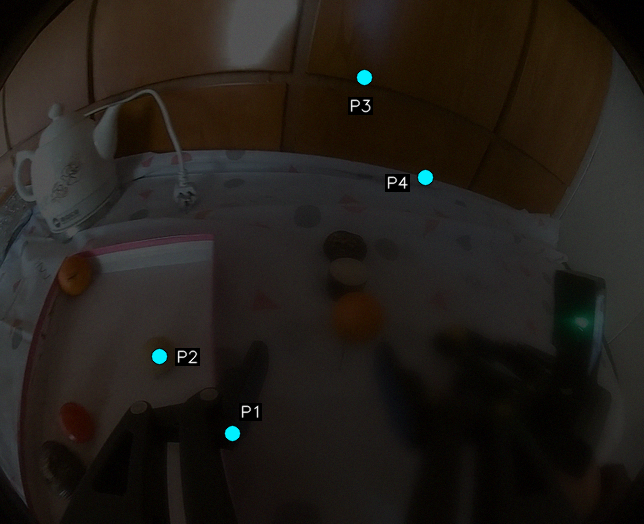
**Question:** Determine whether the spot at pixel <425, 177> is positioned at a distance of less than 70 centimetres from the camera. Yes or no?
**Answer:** yes

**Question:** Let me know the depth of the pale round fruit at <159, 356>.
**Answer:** Estimated at 13.5 centimetres.

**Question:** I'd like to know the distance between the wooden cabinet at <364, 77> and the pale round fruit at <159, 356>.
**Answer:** 42.5 centimetres or so.

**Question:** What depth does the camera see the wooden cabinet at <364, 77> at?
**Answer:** 27.7 centimetres, roughly.

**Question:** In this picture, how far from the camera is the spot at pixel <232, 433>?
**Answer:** Depth: 6.1 centimetres.

